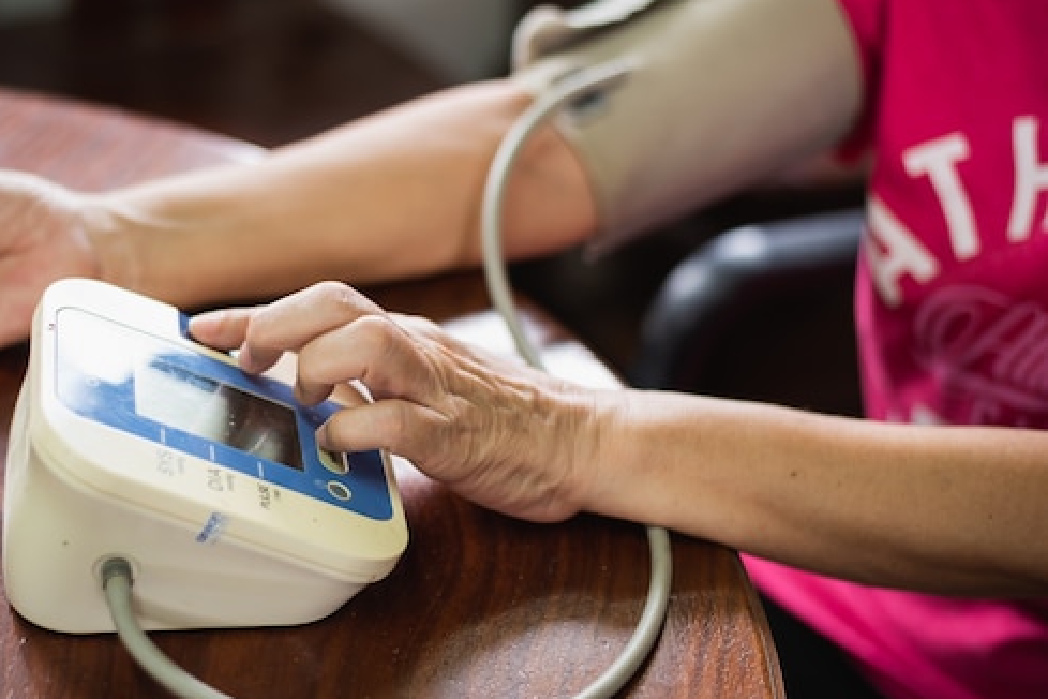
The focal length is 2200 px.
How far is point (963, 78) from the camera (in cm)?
88.1
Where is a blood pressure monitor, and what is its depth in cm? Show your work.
Position in the image: (181, 481)
Edges: (18, 404), (382, 575)
Span in the image = √((382 - 18)² + (575 - 404)²) = 402 px
Actual span ≈ 12.8 cm
Depth = focal length × actual span / span in the image = 2200 × 12.8 / 402 = 70.0 cm
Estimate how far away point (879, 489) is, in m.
0.769
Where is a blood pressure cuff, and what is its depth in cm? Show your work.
Position in the image: (697, 80)
Edges: (556, 123), (847, 28)
Span in the image = √((847 - 556)² + (123 - 28)²) = 306 px
Actual span ≈ 12.7 cm
Depth = focal length × actual span / span in the image = 2200 × 12.7 / 306 = 91.3 cm
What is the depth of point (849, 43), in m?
0.913
